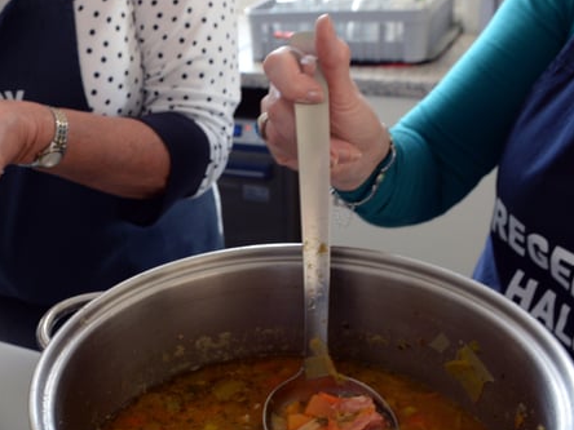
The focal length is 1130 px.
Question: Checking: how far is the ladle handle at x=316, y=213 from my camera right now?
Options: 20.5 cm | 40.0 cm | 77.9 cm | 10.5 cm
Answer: 77.9 cm

